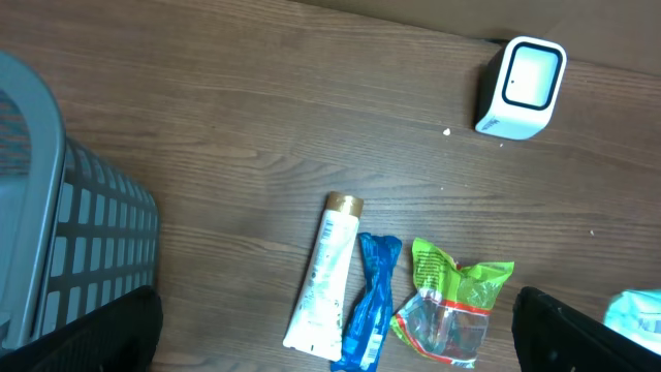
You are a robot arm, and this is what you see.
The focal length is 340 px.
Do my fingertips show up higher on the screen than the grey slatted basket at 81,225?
no
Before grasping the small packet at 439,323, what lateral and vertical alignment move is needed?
14 cm right; 27 cm down
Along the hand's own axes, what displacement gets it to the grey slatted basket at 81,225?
19 cm left; 6 cm down; 14 cm forward
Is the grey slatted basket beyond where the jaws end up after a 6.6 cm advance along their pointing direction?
yes
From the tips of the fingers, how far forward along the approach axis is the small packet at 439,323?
23 cm
